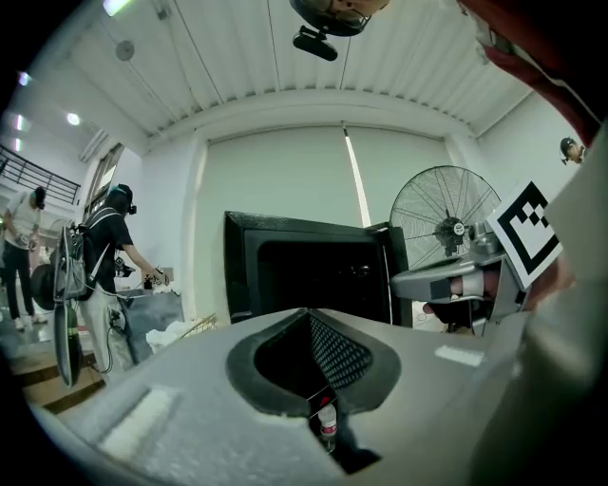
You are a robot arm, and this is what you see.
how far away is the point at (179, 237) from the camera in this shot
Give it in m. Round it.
1.07 m
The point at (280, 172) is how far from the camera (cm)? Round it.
137 cm
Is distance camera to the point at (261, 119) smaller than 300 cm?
yep
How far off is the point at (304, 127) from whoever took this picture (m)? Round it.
1.46 m
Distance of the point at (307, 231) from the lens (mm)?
204 mm
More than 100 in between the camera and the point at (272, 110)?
nope
